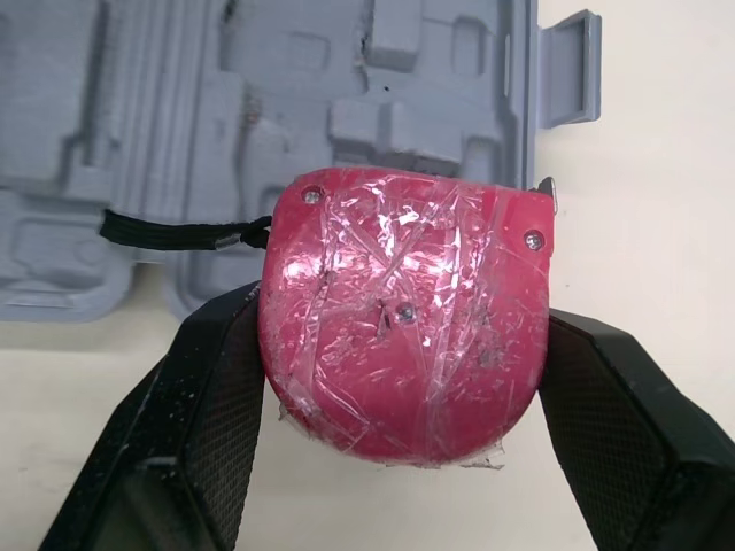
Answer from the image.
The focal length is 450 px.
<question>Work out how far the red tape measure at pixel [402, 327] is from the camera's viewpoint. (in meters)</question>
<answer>The depth is 0.084 meters.</answer>
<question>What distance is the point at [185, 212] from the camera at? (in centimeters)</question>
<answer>Somewhere near 13.8 centimeters.</answer>
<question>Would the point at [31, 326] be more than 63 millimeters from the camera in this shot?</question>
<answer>Yes.</answer>
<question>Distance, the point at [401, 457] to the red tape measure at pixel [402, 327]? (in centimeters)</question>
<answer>Just about 2.4 centimeters.</answer>
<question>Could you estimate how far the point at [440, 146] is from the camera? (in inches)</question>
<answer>The point at [440, 146] sits about 6.2 inches away.</answer>
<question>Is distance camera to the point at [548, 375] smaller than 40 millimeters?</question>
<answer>No.</answer>
